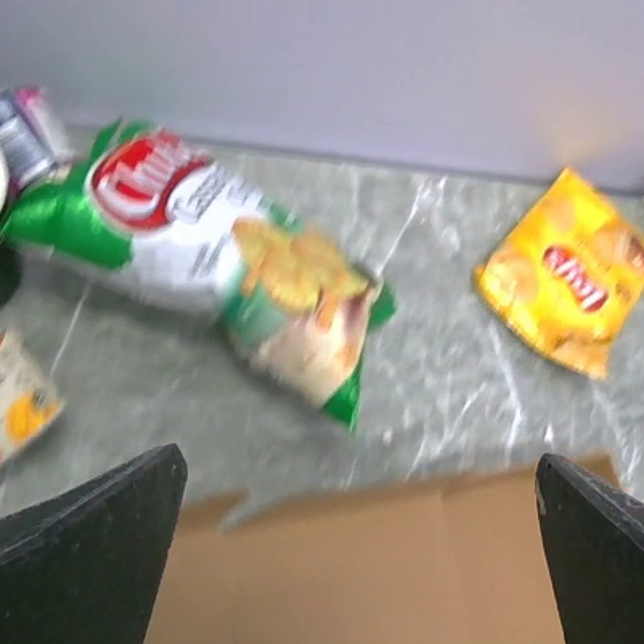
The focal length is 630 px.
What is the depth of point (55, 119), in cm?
43.5
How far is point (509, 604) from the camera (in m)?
0.541
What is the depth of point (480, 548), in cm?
54.5
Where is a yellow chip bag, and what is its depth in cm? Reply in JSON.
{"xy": [564, 280], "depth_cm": 65.0}
